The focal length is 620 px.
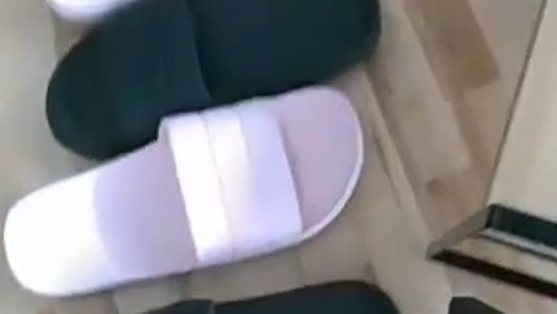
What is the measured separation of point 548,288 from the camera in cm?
40.5

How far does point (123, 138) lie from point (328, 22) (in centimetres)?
15.8

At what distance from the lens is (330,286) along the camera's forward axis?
15.48 inches

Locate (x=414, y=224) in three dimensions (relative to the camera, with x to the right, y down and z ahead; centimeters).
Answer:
(9.3, 4.7, 42.4)

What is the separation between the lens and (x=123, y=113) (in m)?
0.414

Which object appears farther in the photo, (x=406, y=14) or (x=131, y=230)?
(x=406, y=14)

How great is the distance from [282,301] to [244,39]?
0.570 ft

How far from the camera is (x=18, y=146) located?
462mm

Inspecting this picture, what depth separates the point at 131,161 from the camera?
1.378ft

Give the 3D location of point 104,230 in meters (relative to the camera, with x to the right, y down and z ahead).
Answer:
(-0.115, 0.049, 0.406)

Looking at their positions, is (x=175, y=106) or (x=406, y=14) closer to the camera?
(x=175, y=106)

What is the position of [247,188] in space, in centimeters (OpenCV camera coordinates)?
(-1.9, 2.1, 38.8)

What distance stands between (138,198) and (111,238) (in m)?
0.032

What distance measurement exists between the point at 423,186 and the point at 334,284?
0.314 feet

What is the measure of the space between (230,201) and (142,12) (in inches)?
5.51

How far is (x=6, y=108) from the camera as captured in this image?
1.540ft

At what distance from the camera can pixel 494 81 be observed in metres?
0.442

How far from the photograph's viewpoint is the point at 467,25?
0.453 m

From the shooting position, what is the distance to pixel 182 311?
97mm
